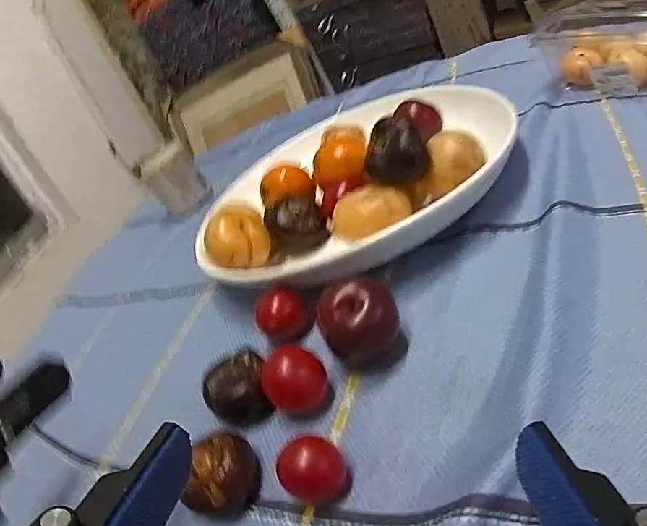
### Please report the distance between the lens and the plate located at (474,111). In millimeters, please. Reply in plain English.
Seen from the camera, the plate located at (474,111) lies at a depth of 326 millimeters.

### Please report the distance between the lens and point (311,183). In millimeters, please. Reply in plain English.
Seen from the camera, point (311,183) lies at a depth of 328 millimeters.

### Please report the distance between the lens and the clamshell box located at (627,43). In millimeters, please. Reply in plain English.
Seen from the camera, the clamshell box located at (627,43) lies at a depth of 301 millimeters.

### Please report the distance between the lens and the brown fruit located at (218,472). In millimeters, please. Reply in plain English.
Seen from the camera, the brown fruit located at (218,472) lies at a depth of 173 millimeters.

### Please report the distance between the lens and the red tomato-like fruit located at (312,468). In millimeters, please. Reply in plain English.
Seen from the camera, the red tomato-like fruit located at (312,468) lies at a depth of 152 millimeters.

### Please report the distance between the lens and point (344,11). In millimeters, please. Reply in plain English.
Seen from the camera, point (344,11) lies at a depth of 1247 millimeters.

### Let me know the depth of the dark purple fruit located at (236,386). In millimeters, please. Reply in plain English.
From where the picture was taken, the dark purple fruit located at (236,386) is about 210 millimeters away.

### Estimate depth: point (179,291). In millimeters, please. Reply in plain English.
In this image, the depth of point (179,291) is roughly 379 millimeters.

